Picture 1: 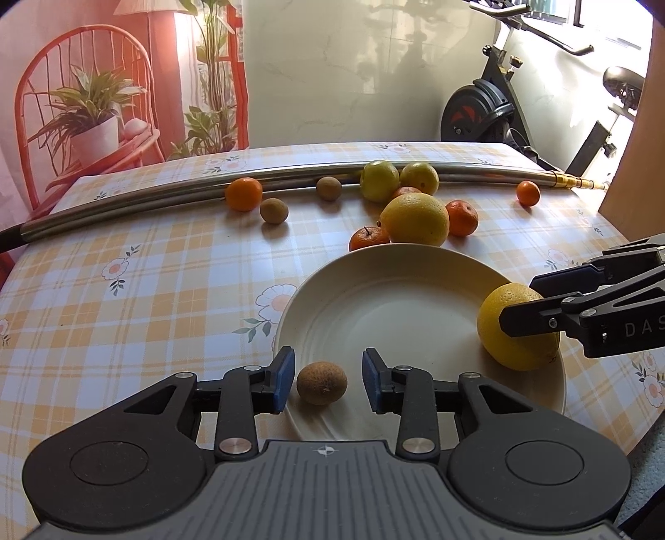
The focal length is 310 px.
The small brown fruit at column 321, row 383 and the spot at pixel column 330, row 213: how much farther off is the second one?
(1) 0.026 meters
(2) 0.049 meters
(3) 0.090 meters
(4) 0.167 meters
4
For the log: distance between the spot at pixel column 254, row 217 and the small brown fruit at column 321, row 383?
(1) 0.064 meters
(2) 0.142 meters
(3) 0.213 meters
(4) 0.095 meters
3
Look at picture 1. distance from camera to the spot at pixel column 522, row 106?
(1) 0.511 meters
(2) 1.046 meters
2
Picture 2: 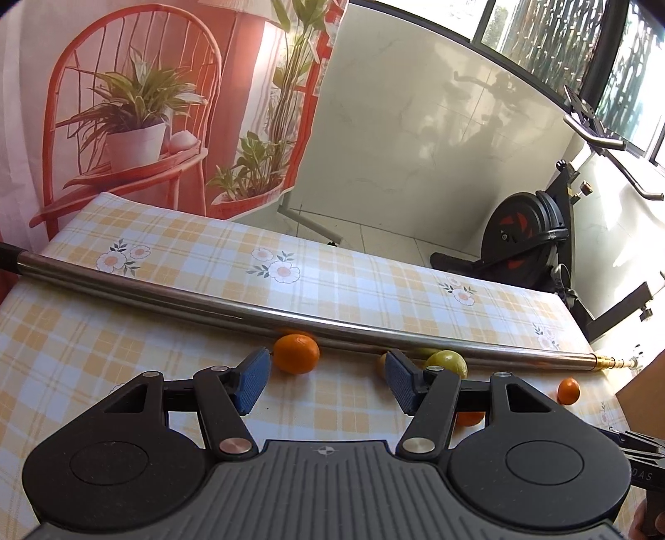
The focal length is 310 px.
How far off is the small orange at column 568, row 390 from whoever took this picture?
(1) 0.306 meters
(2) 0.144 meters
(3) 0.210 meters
1
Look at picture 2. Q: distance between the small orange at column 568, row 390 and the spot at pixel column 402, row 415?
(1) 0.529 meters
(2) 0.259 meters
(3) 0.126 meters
2
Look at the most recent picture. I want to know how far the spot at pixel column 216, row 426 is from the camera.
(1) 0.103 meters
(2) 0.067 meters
2
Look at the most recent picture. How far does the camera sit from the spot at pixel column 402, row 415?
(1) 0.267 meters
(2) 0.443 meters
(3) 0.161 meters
1
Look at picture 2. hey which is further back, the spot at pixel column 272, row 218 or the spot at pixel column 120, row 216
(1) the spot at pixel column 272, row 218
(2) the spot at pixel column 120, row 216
1
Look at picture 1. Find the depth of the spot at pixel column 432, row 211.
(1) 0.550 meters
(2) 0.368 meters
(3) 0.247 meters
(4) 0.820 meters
3
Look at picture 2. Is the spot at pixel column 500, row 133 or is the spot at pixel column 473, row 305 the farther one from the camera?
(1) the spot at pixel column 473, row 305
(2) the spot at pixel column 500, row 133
2
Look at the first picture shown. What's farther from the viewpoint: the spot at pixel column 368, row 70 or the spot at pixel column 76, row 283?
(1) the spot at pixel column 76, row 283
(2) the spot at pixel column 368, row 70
2
